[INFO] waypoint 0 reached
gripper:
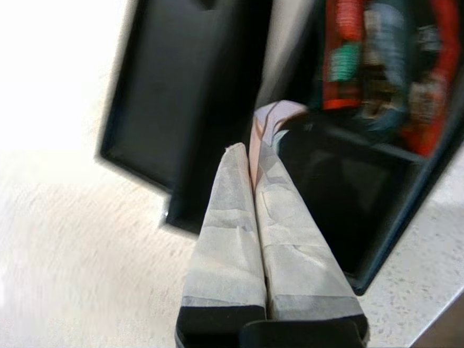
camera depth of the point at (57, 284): 38.9 cm.
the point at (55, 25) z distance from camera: 30.6 cm.
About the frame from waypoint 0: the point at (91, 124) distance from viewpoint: 32.1 cm.
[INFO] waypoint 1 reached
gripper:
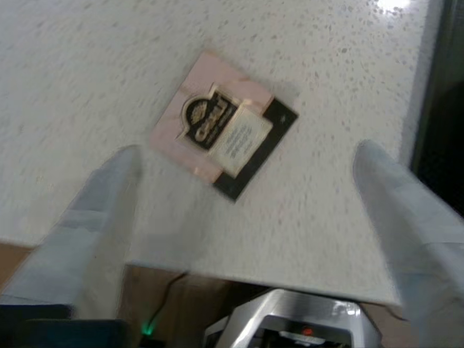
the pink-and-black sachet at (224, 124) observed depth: 28.3 cm.
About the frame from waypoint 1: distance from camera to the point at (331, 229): 30.8 cm.
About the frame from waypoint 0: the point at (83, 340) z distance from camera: 39.6 cm.
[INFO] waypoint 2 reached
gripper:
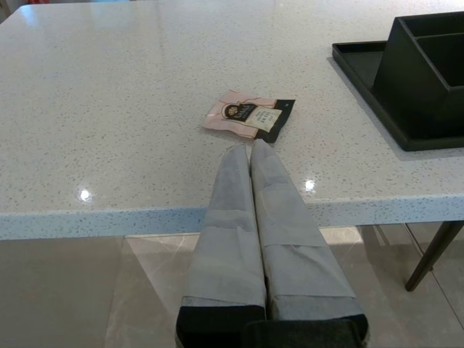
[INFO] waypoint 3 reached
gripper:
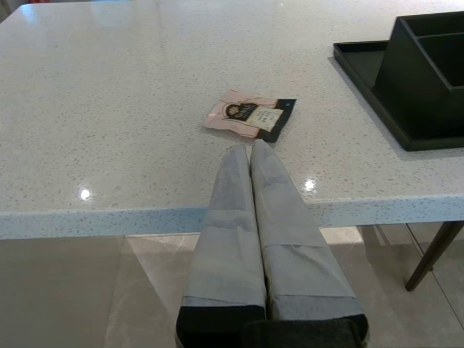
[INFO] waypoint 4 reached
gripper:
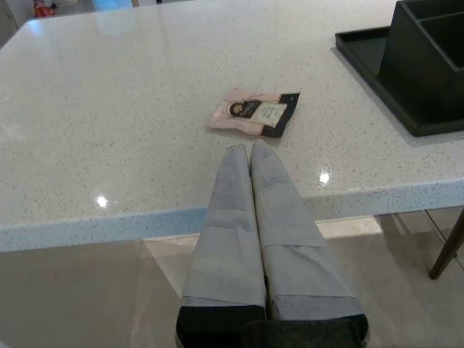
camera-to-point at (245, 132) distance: 37.5 cm.
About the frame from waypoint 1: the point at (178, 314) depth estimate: 133.6 cm.
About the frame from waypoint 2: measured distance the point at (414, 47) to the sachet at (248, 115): 19.1 cm.
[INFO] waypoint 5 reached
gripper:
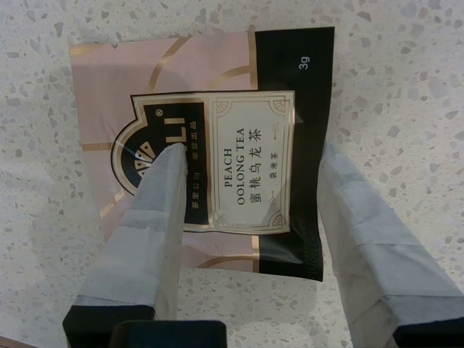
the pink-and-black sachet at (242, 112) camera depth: 12.1 cm.
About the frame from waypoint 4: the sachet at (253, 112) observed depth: 40.2 cm.
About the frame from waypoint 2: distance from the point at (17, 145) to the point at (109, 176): 12.5 cm.
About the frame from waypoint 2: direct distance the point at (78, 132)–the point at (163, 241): 99.8 cm.
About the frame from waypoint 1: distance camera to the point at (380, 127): 28.7 cm.
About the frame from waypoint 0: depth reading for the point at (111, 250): 35.0 cm.
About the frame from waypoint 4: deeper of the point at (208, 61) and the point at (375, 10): The point at (375, 10).
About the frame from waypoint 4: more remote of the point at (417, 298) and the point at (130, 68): The point at (417, 298).
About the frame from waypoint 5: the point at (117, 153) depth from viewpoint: 12.9 cm.
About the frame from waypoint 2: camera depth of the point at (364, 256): 129.5 cm.
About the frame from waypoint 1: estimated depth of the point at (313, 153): 29.4 cm.
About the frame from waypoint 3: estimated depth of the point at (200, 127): 39.6 cm.
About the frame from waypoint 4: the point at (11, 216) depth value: 31.7 cm.
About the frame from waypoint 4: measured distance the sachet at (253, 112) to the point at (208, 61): 16.6 cm.
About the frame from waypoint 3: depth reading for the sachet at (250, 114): 40.3 cm.
